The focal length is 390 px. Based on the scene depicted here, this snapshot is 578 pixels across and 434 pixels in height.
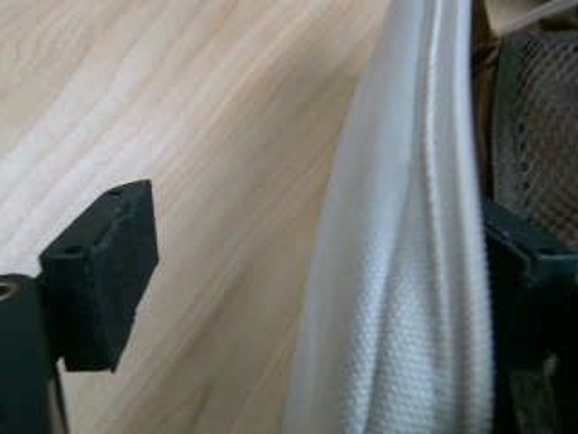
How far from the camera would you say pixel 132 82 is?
7.01 inches

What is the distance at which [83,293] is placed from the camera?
7.2 cm

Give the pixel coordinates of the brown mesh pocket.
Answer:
(568, 154)

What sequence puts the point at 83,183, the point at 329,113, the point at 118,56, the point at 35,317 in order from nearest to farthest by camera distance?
the point at 35,317 < the point at 83,183 < the point at 118,56 < the point at 329,113

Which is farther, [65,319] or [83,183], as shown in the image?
[83,183]

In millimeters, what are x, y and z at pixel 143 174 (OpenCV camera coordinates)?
(-61, -18, 161)

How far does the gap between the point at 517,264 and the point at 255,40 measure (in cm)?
18.6

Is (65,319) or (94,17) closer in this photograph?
(65,319)

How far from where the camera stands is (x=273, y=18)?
22.8cm

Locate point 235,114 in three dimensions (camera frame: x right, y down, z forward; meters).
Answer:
(-0.026, -0.050, 0.189)

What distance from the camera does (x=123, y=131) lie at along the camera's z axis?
0.17m

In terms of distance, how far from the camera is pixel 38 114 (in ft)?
0.51

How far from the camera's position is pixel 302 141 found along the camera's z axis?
195 millimetres

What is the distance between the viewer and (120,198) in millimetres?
95

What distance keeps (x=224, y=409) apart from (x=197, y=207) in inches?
3.07

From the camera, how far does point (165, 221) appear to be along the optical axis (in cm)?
15.5

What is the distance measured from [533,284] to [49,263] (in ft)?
0.29

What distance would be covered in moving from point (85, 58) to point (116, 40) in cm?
1.9
